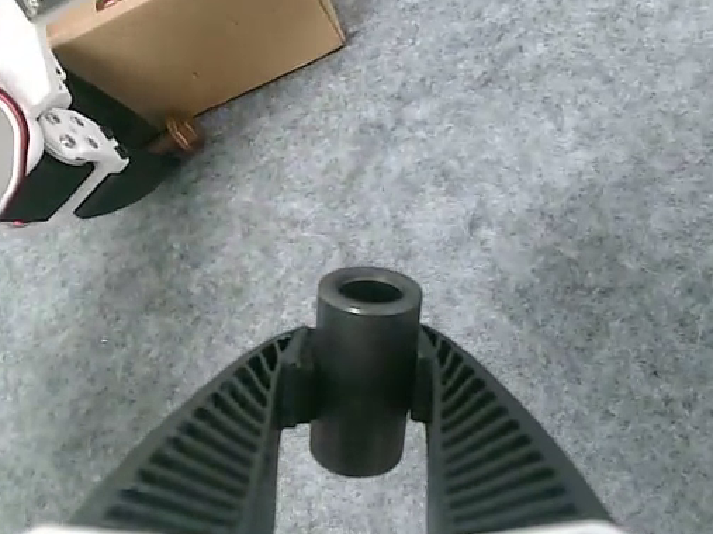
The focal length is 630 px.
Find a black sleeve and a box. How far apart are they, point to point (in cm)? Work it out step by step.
Black sleeve: pixel (369, 399), depth ≈ 11.9 cm
Box: pixel (200, 20), depth ≈ 26.6 cm
Gap across the image ≈ 14.4 cm
Depth gap = 26.6 - 11.9 = 14.7 cm
Distance = sqrt(gap across the image^2 + depth gap^2) = sqrt(14.4^2 + 14.7^2) = 20.6 cm
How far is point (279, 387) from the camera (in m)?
0.110
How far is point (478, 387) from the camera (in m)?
0.111
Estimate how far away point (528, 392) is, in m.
0.214
